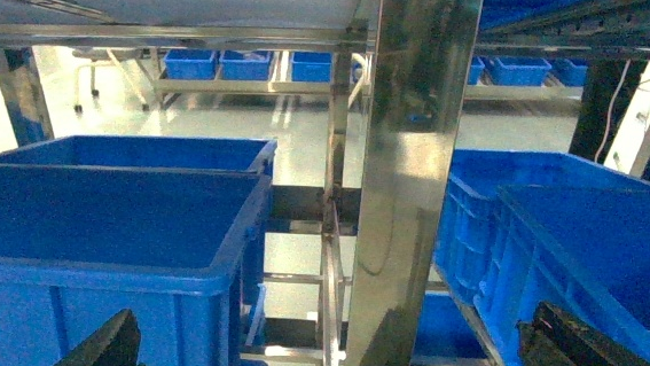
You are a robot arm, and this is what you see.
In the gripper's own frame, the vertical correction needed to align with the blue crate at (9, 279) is 0.144 m down.
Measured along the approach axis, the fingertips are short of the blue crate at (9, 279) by 0.202 m.
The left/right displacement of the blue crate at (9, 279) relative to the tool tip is 0.220 m to the left.
